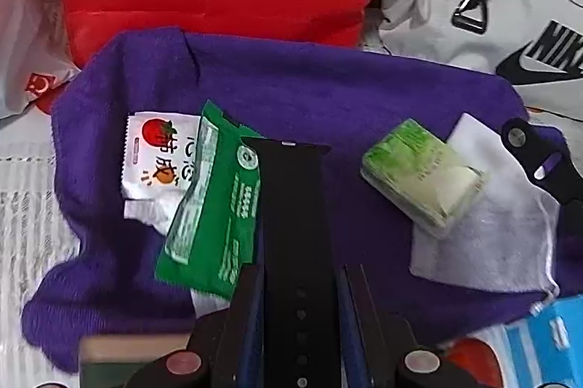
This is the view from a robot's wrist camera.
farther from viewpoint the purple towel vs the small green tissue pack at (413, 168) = purple towel
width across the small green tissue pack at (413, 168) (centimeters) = 7
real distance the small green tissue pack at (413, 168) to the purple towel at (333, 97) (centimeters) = 10
